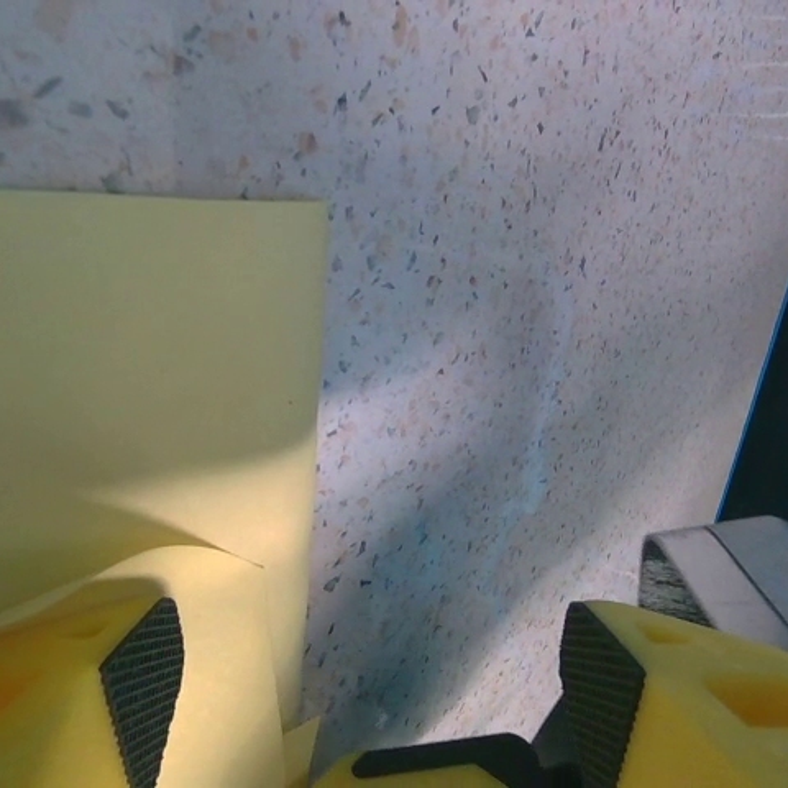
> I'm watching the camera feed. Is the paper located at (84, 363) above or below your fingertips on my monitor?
In the photo, the paper located at (84, 363) is above the fingertips.
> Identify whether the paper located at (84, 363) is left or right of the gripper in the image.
Hmm, left.
